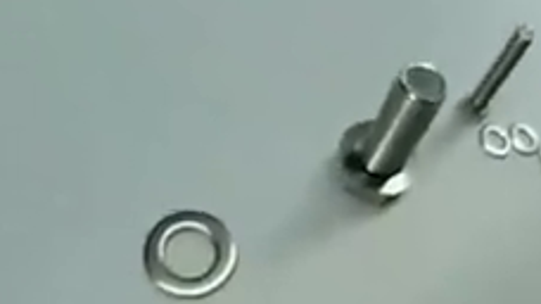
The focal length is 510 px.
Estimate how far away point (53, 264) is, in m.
0.202
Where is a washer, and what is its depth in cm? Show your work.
Location: (176, 283)
Endpoints: (143, 255), (236, 255)
Apparent size = 236 - 143 = 93 px
Actual size ≈ 3.7 cm
Distance = focal length * actual size / apparent size = 510 * 3.7 / 93 = 20.3 cm
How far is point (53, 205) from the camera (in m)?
0.213
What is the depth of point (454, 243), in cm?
20.4
